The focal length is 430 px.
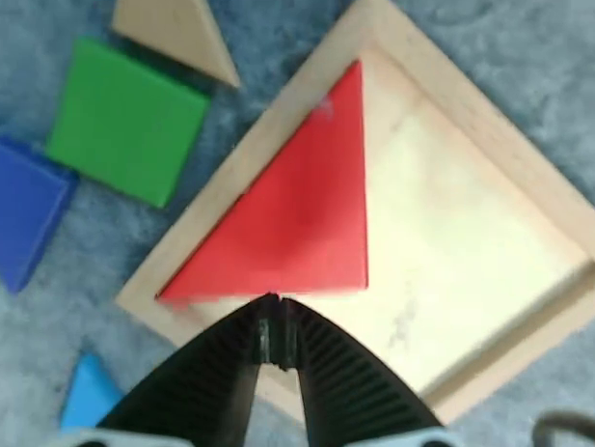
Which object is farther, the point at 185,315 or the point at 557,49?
the point at 185,315

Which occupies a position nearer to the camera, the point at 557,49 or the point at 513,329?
the point at 557,49

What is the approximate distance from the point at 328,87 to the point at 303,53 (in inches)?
0.53

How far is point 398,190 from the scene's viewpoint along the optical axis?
13.1cm

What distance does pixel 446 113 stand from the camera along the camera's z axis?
11.5 centimetres

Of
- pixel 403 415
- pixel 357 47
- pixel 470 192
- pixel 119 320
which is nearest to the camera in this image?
pixel 403 415

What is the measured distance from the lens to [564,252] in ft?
0.447

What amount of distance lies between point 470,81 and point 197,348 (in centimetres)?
9.9

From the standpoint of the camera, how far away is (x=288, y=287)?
0.446ft

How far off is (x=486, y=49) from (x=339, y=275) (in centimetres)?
7.5

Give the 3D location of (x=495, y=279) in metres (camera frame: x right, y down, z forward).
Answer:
(0.065, 0.018, 0.141)

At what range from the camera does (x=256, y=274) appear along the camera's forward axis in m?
0.135

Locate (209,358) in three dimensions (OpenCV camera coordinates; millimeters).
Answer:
(-19, 29, 95)

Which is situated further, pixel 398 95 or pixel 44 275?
pixel 44 275

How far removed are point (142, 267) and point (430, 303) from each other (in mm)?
94

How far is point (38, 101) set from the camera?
126 millimetres

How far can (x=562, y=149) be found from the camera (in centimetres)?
12.6

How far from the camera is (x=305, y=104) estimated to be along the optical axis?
0.378 feet

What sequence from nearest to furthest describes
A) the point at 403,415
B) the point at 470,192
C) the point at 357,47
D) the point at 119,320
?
the point at 403,415 < the point at 357,47 < the point at 470,192 < the point at 119,320

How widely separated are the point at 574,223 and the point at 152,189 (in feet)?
0.402

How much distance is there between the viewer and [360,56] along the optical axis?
11.1 centimetres

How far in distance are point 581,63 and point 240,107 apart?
0.309 ft

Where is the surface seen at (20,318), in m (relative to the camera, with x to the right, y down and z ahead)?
(-0.097, 0.033, 0.156)
